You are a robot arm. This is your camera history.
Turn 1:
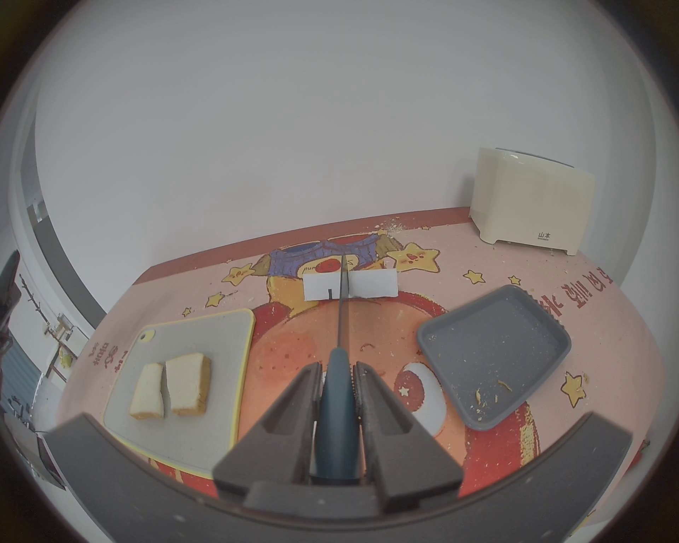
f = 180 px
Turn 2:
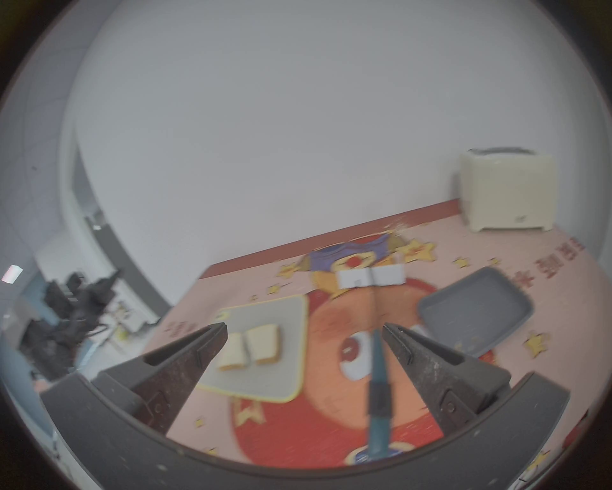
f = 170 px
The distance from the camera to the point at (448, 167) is 34.2 centimeters.
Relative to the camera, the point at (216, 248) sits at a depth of 65.7 centimeters.
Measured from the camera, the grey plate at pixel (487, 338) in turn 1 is 13.7 centimeters away.
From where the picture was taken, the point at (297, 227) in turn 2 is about 53.2 centimeters away.
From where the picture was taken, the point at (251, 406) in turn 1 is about 12.9 centimeters away.
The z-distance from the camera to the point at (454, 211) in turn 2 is 33.8 centimeters.
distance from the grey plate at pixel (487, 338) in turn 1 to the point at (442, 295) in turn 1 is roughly 7.4 centimeters
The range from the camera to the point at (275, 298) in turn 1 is 24.2 centimeters.
